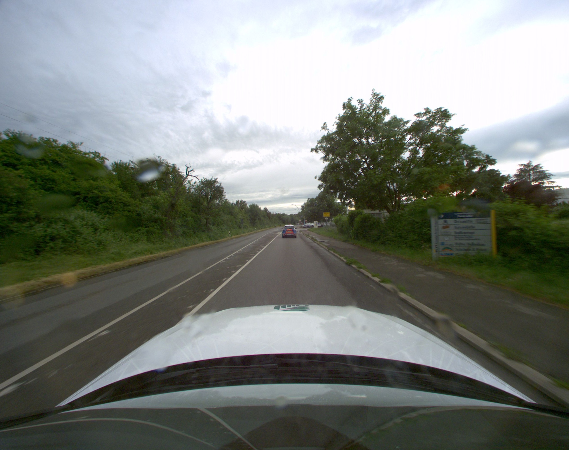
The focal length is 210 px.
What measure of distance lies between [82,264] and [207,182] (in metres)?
19.8

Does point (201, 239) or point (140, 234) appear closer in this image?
point (140, 234)

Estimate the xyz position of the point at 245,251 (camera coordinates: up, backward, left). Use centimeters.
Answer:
(-165, -1303, 262)

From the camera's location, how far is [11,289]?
5902mm

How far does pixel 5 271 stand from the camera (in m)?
7.51

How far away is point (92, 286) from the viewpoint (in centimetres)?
632

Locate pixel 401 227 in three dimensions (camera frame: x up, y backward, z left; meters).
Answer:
(-0.22, -11.23, -5.96)

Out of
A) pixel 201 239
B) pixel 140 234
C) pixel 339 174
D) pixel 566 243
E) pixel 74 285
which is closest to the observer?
pixel 566 243

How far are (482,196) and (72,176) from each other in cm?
4721

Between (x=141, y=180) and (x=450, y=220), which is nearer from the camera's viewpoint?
(x=450, y=220)

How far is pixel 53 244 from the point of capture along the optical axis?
973cm

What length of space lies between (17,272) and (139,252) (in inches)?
219

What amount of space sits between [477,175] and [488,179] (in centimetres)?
196

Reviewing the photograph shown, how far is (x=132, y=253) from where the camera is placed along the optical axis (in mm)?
12885

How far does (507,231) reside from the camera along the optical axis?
5.95 metres

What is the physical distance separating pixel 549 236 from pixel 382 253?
521 centimetres

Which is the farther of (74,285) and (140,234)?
(140,234)

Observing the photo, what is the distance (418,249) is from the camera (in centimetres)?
931

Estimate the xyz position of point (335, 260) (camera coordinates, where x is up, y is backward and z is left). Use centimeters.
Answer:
(-154, -898, -199)

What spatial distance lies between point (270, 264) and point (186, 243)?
14.1m

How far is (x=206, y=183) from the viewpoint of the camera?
2911cm

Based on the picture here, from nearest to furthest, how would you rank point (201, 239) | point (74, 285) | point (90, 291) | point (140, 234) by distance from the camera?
point (90, 291)
point (74, 285)
point (140, 234)
point (201, 239)

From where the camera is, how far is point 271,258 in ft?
32.7
